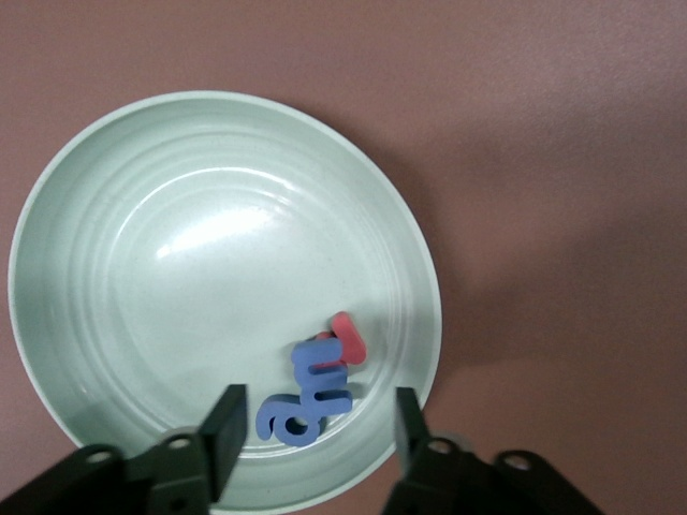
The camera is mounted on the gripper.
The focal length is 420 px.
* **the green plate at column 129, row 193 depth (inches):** 8
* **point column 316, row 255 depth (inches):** 8
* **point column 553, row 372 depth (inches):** 8
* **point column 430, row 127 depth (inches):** 7
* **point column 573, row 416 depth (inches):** 8
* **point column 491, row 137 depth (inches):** 7
